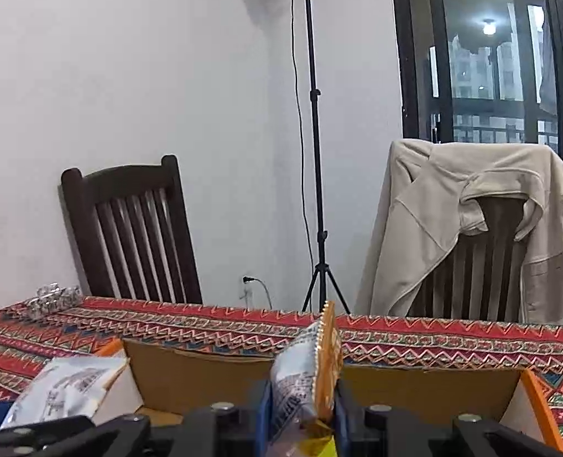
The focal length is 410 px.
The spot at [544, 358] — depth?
About 14.1 inches

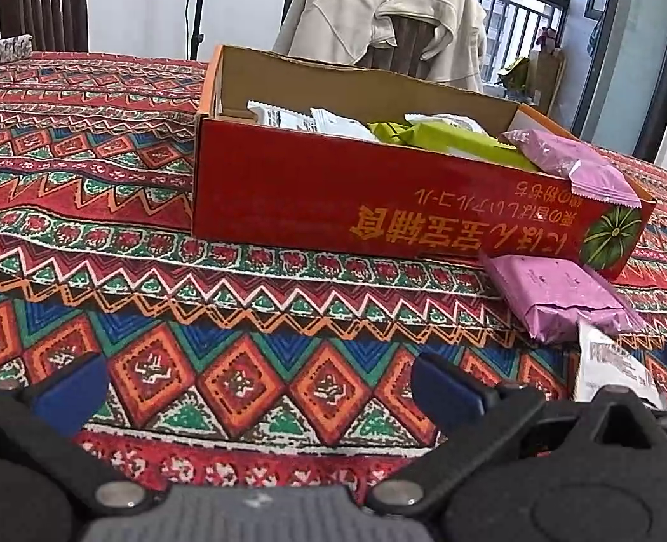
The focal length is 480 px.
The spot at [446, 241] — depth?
About 11.1 inches

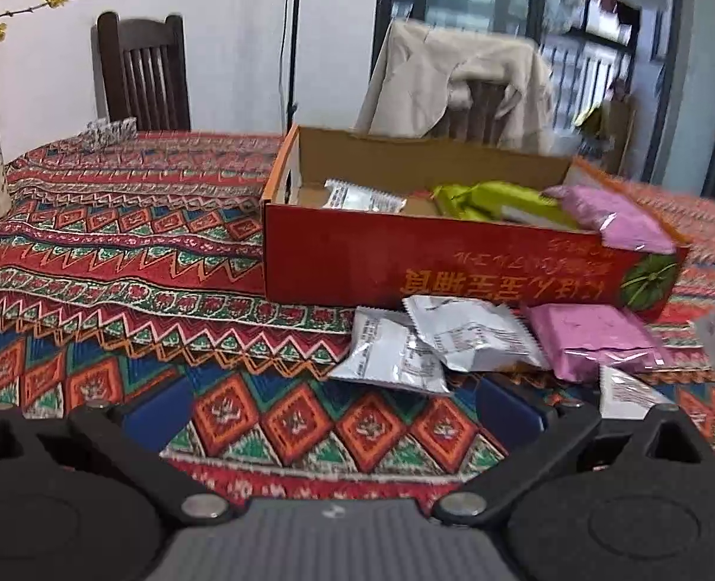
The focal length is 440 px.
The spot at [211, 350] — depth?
About 9.5 inches

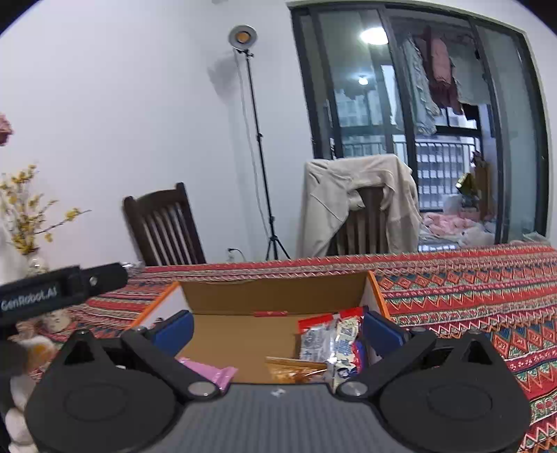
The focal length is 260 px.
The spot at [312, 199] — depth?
About 44.6 inches

